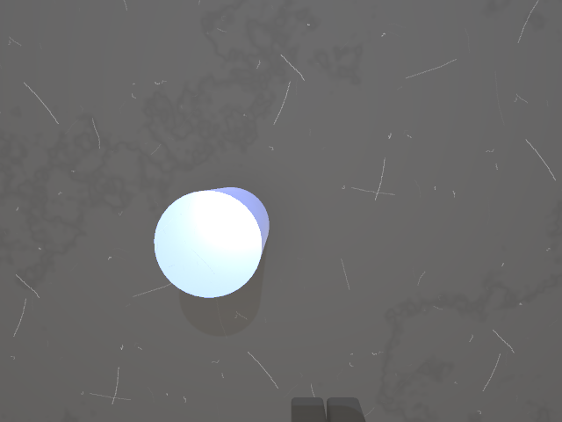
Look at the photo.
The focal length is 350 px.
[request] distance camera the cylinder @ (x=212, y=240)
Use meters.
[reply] Roughly 0.172 meters
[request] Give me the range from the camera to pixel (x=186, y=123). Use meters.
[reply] Roughly 0.240 meters
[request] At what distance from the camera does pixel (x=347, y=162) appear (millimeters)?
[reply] Roughly 241 millimeters
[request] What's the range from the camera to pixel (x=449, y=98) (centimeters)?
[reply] Roughly 23.6 centimeters
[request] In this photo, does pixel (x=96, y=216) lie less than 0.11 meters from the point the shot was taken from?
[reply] No
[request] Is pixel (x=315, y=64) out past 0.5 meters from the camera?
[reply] No
